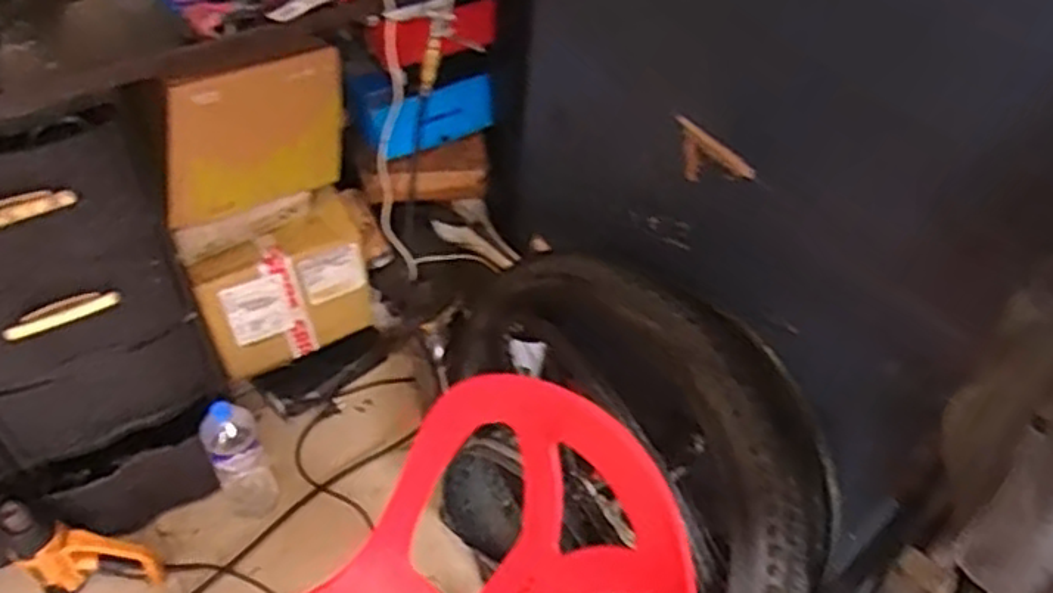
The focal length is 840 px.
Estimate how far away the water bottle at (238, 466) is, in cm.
146.2
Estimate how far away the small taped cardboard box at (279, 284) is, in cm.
145.1
